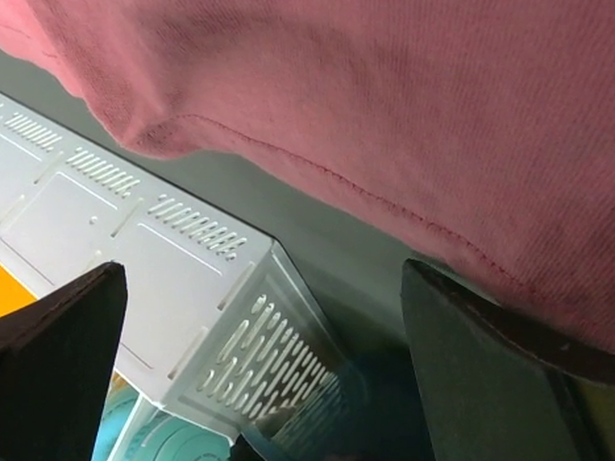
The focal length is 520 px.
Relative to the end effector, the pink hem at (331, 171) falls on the right.
